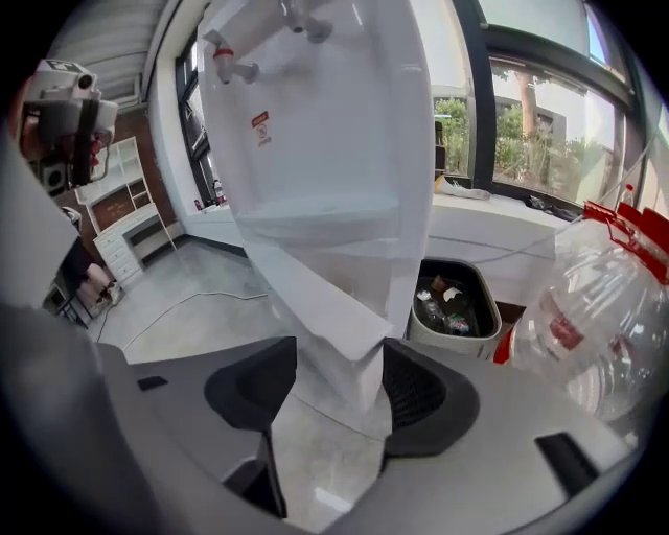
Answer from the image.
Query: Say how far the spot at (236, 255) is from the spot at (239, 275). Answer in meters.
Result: The distance is about 0.351 m.
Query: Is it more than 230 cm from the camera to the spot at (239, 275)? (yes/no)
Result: no
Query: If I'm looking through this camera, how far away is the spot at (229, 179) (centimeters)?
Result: 21.1 cm, roughly.
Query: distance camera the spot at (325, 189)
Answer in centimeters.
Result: That's 17.9 cm.
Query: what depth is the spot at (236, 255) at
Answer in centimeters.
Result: About 118.5 cm from the camera.
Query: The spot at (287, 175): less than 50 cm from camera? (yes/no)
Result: yes
